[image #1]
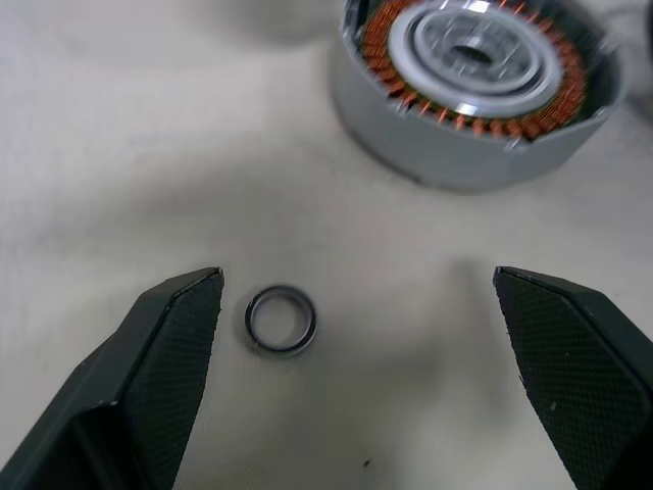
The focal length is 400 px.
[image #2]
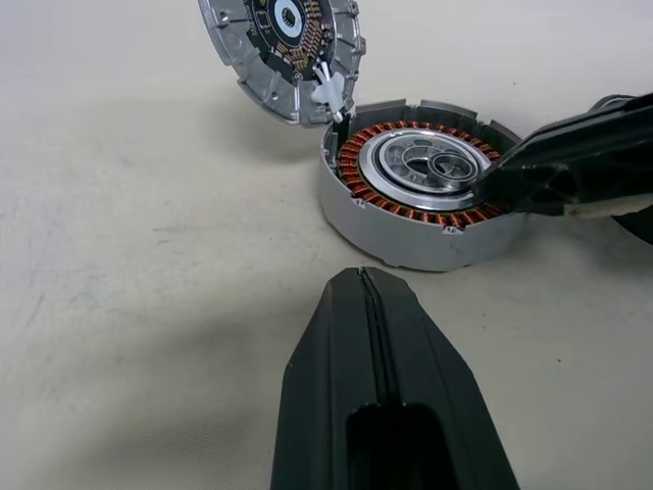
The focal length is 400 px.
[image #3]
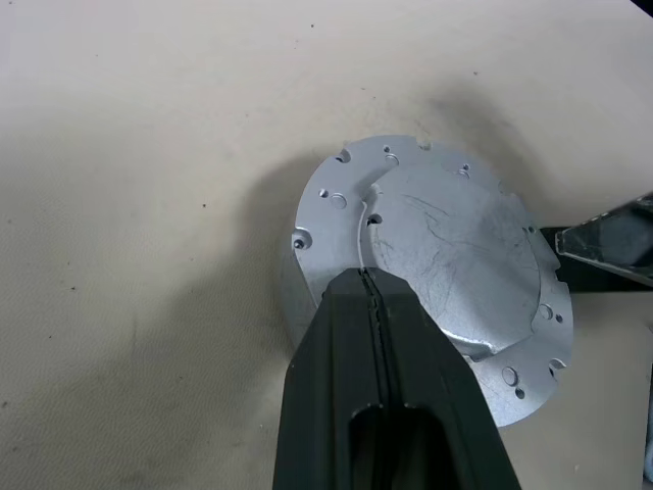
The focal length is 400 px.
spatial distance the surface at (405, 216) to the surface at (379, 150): 1 inch
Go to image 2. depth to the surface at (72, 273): 6 inches
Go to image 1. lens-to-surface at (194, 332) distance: 3 inches
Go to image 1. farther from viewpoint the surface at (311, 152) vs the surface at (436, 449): the surface at (311, 152)
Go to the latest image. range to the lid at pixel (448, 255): 5 inches
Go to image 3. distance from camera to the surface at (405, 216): 5 inches
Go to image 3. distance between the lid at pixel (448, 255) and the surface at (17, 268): 5 inches
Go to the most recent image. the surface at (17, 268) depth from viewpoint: 4 inches
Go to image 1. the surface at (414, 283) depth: 5 inches
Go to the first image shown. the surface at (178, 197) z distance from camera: 5 inches
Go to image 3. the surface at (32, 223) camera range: 4 inches
